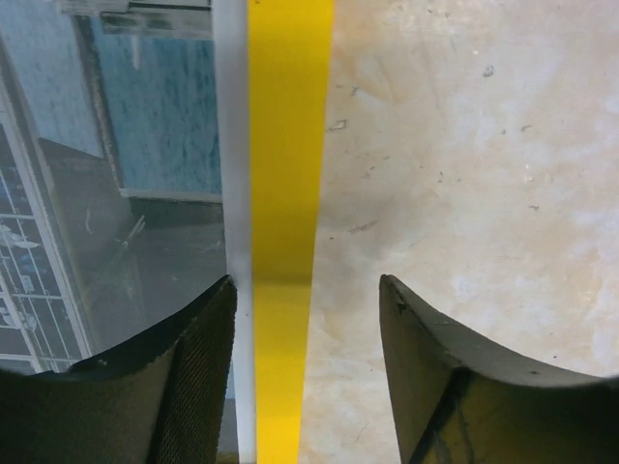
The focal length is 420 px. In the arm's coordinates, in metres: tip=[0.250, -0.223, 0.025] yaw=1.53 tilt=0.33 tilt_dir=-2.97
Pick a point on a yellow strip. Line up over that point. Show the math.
Yellow strip: at (288, 23)
Spot straight below the gripper: (310, 272)
Error right in the picture ~ -0.006 m
Error up in the picture ~ 0.084 m
Picture right, in the arm's axes = (cos(yaw), sin(yaw)) = (cos(1.53), sin(1.53)) = (0.041, 0.999)
Picture up, in the arm's axes = (-sin(yaw), cos(yaw)) = (-0.999, 0.041)
Move = error right * picture right + error up * picture up = -0.006 * (0.041, 0.999) + 0.084 * (-0.999, 0.041) = (-0.084, -0.003) m
New position = tip + move = (0.250, -0.223) + (-0.084, -0.003) = (0.166, -0.226) m
Distance to move = sqrt((-0.084)**2 + (-0.003)**2) = 0.084 m
Lined up before moving (within 0.02 m)? 0.084 >= 0.02, so no
